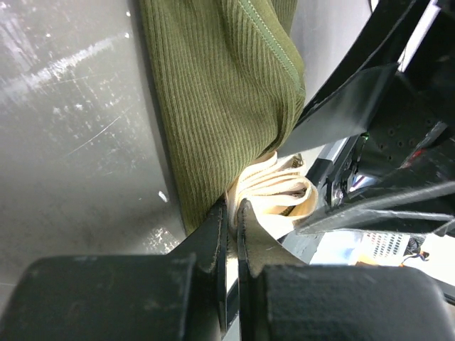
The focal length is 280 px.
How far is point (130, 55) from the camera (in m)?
0.093
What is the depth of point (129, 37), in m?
0.091
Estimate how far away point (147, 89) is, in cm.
10.3
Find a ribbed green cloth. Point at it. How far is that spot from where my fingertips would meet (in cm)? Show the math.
Where the fingertips would meet: at (232, 206), depth ≈ 14.9 cm
Ribbed green cloth: at (228, 64), depth ≈ 11.5 cm
Forward = object depth − fingertip depth = 11.5 − 14.9 = -3.4 cm
Right of the fingertips ≈ -0.2 cm
Down from the fingertips ≈ -6.3 cm
Distance = √(forward² + right² + down²) = √((-3.4)² + (-0.2)² + (-6.3)²) = 7.2 cm
